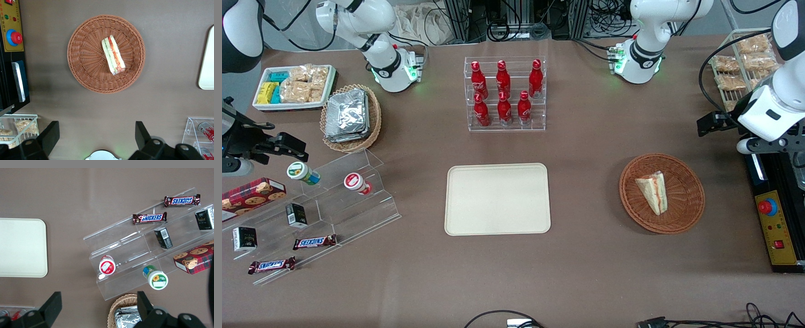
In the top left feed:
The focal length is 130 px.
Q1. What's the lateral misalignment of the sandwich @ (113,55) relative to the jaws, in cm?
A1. 3.2 centimeters right.

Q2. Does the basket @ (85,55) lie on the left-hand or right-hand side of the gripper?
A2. The basket @ (85,55)? left.

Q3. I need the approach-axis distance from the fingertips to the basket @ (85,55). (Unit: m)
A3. About 0.394 meters along the axis.

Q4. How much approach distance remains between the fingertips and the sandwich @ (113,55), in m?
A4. About 0.305 meters.

